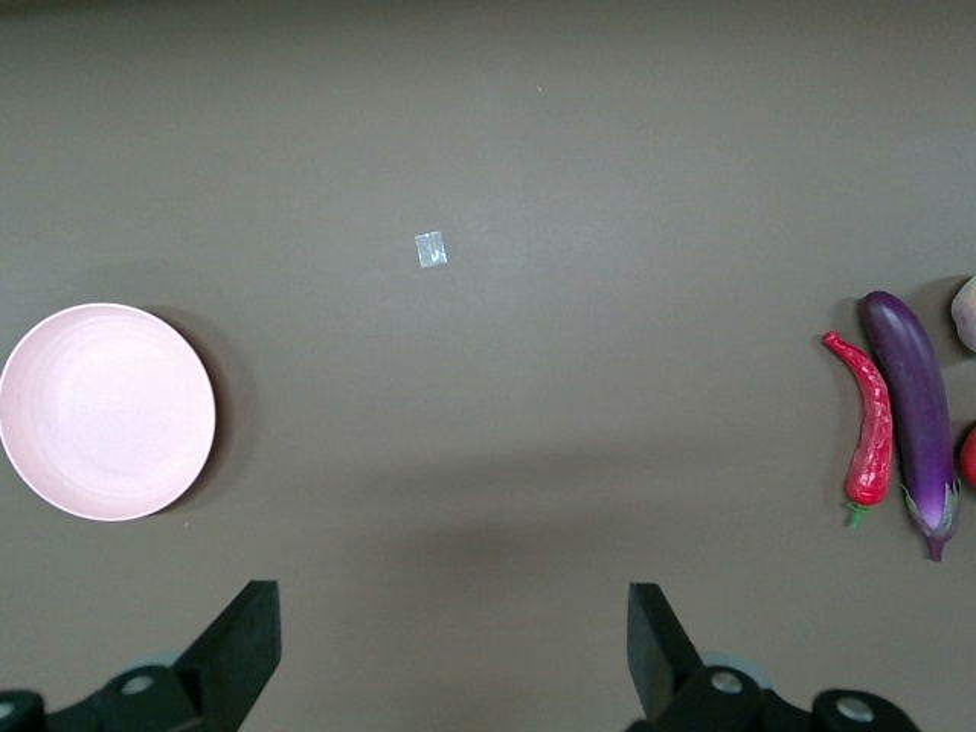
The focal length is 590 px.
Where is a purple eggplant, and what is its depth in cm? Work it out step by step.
Position in the image: (895, 334)
Opposite edges: (888, 293), (948, 537)
Apparent size = sqrt((948 - 888)**2 + (537 - 293)**2) = 251 px
Real size ~ 22.6 cm
Depth = focal length * real size / apparent size = 590 * 22.6 / 251 = 53.1 cm
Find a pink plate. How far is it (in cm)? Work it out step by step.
Position in the image: (107, 395)
Opposite edges: (107, 304), (107, 520)
Apparent size = 520 - 304 = 216 px
Real size ~ 19.9 cm
Depth = focal length * real size / apparent size = 590 * 19.9 / 216 = 54.4 cm
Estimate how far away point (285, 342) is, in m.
0.546
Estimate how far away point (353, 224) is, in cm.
53.8
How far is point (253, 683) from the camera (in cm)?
13.6
